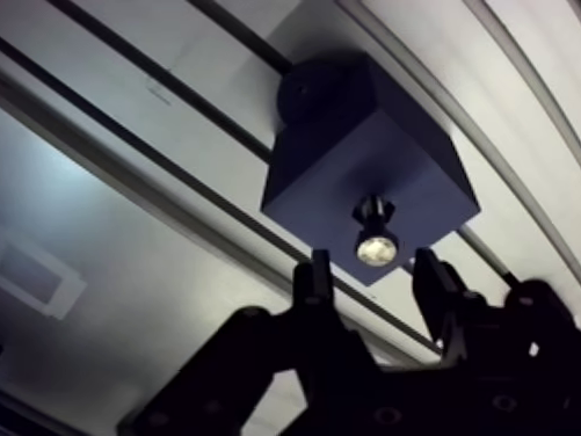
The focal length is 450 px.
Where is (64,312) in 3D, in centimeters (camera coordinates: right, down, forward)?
(-21.4, 8.9, 37.6)

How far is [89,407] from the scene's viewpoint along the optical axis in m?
0.52

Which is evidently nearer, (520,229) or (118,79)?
(118,79)

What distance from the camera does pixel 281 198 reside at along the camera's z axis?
7.87 inches

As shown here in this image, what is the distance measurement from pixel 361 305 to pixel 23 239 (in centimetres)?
28.3

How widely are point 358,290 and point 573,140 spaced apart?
0.20m

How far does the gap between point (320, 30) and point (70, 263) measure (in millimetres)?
262

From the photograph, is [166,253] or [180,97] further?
[166,253]

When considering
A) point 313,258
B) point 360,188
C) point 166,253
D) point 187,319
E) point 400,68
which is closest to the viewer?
point 313,258

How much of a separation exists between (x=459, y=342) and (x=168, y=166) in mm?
224

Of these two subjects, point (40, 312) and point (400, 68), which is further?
point (40, 312)

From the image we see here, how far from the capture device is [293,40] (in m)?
0.22

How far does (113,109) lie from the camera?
0.25 m

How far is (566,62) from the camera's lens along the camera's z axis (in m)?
0.21

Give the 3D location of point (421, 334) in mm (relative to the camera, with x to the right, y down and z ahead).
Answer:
(120, 106, 385)

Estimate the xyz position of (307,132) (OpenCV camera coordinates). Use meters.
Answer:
(0.009, -0.042, 0.216)

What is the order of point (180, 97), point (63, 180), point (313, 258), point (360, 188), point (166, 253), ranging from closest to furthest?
point (313, 258) → point (360, 188) → point (180, 97) → point (63, 180) → point (166, 253)

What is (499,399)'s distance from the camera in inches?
3.16

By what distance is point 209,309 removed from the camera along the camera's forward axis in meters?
0.35

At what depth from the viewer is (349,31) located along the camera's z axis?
0.22 m

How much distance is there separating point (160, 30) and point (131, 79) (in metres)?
0.04

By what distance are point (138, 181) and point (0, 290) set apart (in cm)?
21.8

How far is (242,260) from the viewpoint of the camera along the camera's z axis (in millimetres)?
321
